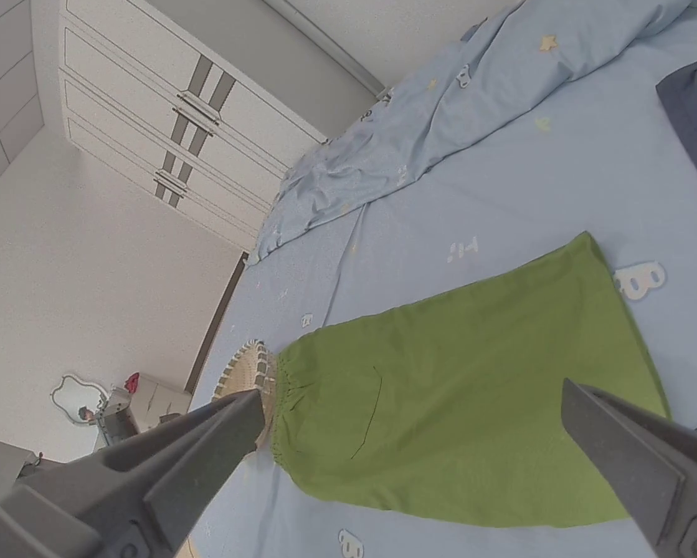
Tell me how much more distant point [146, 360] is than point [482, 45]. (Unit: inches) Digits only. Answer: 104.5
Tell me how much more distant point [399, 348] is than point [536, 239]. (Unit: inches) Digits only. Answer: 3.0
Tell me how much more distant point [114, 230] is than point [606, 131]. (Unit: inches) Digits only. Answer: 109.9
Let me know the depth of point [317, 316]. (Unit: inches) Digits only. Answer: 26.7
